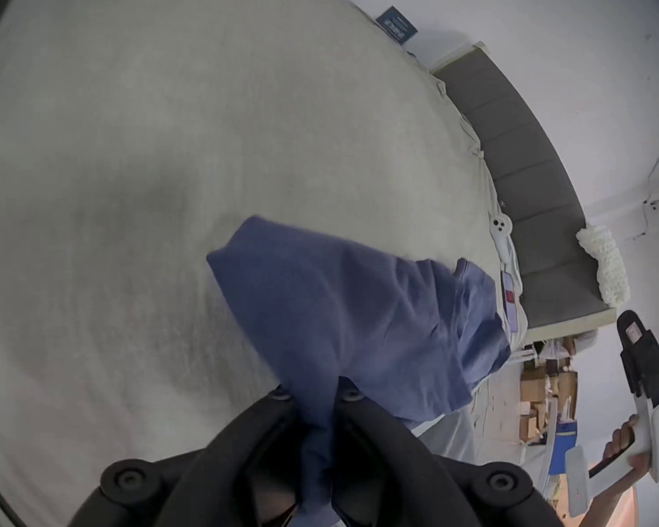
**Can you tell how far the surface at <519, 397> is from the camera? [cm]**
278.0 cm.

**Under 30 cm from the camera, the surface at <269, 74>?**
yes

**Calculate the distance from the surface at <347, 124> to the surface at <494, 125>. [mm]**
They're about 805 mm apart.

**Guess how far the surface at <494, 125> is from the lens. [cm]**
I'd estimate 68.9 cm.

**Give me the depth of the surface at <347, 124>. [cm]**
About 24.0 cm.

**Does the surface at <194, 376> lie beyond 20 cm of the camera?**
no

